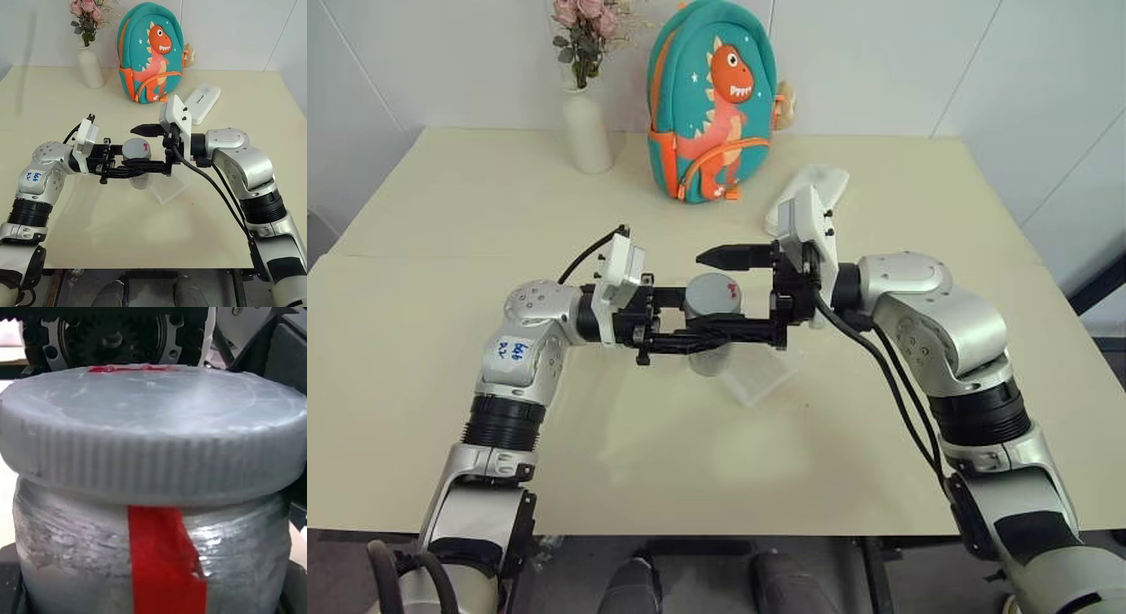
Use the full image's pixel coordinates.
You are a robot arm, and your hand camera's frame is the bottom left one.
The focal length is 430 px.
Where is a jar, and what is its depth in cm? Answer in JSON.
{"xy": [82, 588], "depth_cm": 6.2}
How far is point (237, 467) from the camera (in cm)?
5.5
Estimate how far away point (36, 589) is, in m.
0.068
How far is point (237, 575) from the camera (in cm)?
6.0
